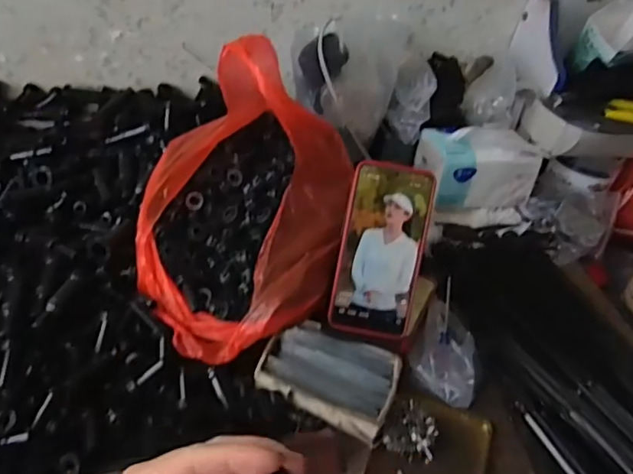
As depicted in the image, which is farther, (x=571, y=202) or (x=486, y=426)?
(x=571, y=202)

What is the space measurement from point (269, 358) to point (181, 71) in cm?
44.8

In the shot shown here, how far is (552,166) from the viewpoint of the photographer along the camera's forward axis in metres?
0.837

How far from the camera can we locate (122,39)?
0.729 metres

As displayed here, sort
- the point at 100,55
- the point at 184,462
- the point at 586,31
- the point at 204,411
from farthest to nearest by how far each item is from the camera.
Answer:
1. the point at 586,31
2. the point at 100,55
3. the point at 204,411
4. the point at 184,462

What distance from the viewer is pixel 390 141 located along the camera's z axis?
79.2 cm

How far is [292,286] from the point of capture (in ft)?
1.703

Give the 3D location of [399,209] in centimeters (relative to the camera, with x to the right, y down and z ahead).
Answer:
(7.9, -2.7, 53.7)

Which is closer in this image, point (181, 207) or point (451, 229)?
point (181, 207)

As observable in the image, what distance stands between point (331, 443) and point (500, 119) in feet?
1.787

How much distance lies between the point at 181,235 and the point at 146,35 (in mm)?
337

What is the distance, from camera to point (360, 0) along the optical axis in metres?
0.780

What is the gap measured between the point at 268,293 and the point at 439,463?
226 millimetres

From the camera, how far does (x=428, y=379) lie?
0.564 metres

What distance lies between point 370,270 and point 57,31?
1.672ft

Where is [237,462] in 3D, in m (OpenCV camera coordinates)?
(-0.038, 0.107, 0.266)

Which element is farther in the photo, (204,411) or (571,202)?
(571,202)

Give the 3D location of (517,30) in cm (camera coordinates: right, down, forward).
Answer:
(31.3, -32.3, 87.8)

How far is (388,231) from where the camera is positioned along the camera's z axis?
1.763 ft

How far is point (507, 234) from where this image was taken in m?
0.731

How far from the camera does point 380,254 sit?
0.538m

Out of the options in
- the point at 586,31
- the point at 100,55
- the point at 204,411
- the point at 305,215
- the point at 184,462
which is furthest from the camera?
the point at 586,31

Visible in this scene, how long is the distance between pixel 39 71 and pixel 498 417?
0.698 m
